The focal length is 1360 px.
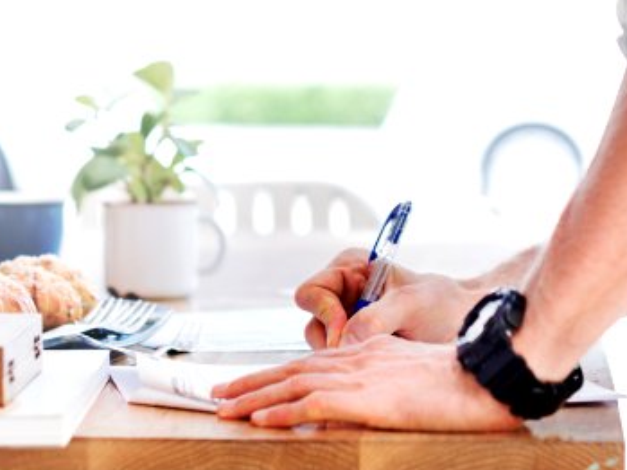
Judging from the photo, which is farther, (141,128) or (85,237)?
(85,237)

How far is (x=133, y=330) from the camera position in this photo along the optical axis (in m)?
1.29

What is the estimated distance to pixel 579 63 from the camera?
6.97 meters

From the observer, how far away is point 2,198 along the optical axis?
1.76 m

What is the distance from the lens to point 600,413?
0.98 meters

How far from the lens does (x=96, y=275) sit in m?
1.87

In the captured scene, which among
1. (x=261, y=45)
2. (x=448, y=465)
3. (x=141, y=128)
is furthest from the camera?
(x=261, y=45)

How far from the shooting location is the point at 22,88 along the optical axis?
7.16 meters

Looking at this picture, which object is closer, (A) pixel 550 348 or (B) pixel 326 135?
(A) pixel 550 348

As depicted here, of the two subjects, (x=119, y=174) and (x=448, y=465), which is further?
(x=119, y=174)

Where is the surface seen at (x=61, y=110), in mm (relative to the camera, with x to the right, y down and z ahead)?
(-1298, -645, 6970)

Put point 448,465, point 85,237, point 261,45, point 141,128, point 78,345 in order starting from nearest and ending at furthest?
point 448,465 < point 78,345 < point 141,128 < point 85,237 < point 261,45

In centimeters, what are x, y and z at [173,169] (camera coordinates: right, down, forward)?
(-18, -8, 170)

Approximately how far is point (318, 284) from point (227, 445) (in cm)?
41

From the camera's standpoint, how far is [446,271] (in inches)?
73.9

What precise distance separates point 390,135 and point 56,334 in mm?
5668

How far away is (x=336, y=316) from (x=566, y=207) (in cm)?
33

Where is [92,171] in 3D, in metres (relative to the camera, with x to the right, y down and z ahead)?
(-0.27, -0.08, 1.66)

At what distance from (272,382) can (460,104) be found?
19.5 ft

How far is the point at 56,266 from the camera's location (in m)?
1.42

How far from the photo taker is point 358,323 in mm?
1134

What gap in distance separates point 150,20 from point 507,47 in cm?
255

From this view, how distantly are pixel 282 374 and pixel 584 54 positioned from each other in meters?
6.25
